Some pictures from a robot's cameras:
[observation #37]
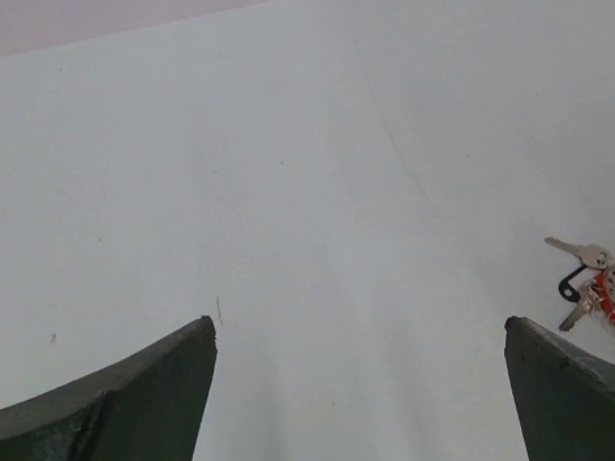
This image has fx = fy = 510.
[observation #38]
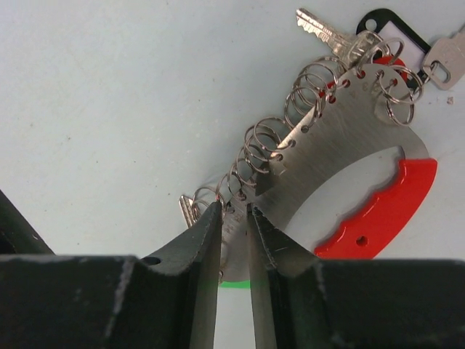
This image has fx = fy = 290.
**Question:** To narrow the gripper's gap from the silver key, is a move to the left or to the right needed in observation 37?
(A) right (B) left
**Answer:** (A) right

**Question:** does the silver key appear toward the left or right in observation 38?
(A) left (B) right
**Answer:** (B) right

